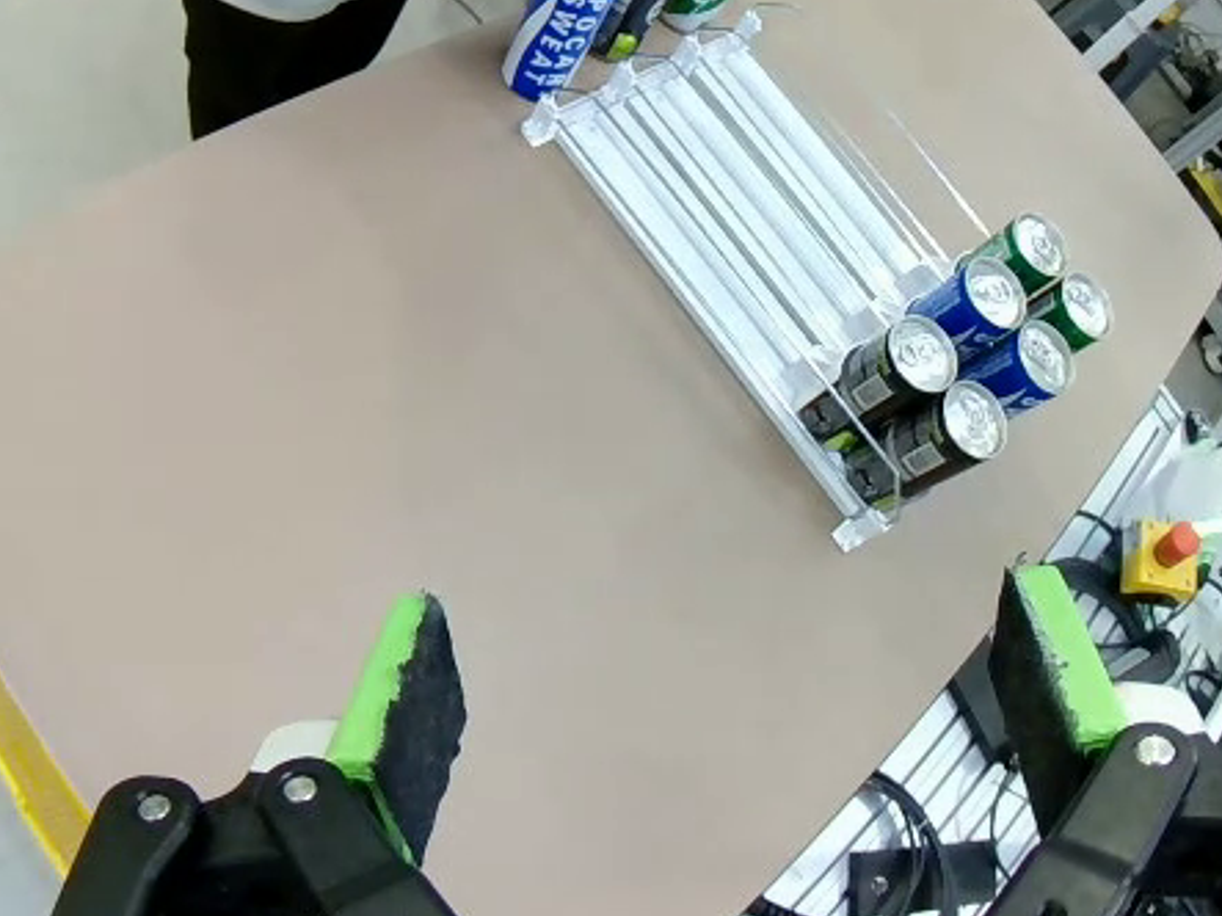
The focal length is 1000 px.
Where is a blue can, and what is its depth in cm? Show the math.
Position in the image: (977, 304)
Opposite edges: (950, 281), (1005, 336)
Apparent size = √((1005 − 950)² + (336 − 281)²) = 78 px
True size ≈ 5.1 cm
Distance = focal length × true size ÷ apparent size = 1000 × 5.1 ÷ 78 = 65.4 cm
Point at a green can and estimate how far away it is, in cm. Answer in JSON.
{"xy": [1027, 244], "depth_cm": 66.4}
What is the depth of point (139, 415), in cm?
51.8
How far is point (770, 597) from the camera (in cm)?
63.3
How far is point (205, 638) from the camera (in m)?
0.49
